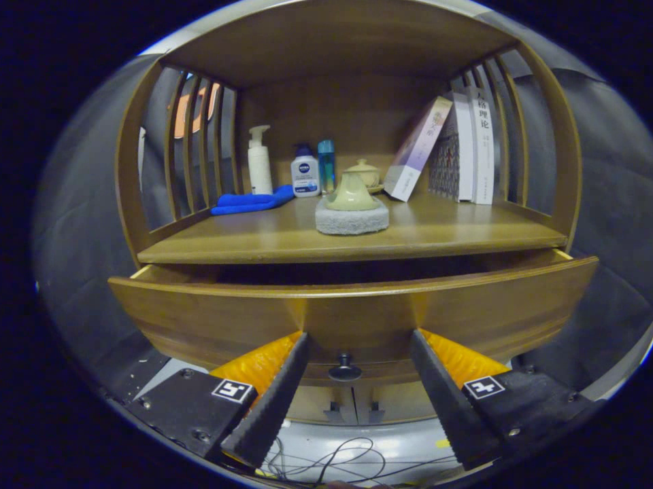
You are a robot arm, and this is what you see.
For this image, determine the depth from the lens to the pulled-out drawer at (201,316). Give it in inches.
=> Somewhere near 6 in.
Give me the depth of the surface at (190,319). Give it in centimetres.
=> It's about 15 cm away.
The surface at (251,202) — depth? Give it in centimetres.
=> 38 cm or so.
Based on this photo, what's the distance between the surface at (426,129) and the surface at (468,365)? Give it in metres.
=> Approximately 0.37 m.
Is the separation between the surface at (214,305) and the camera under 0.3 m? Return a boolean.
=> true
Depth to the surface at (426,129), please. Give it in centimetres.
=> 28 cm or so.
